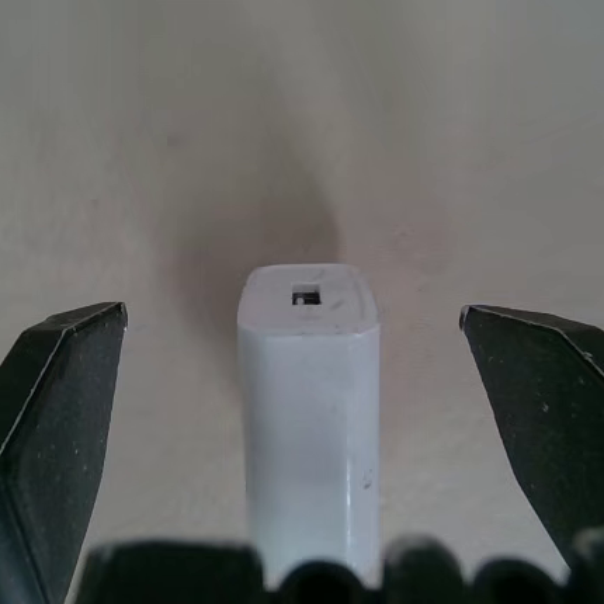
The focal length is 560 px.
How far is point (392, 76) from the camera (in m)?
0.12
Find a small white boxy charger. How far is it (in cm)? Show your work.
Location: (308, 316)
Edge pixels: (244, 426), (378, 421)
Apparent size = √((378 - 244)² + (426 - 421)²) = 134 px
Real size ≈ 2.2 cm
Distance = focal length × real size / apparent size = 560 × 2.2 / 134 = 9.2 cm
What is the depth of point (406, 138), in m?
0.12
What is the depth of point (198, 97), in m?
0.12
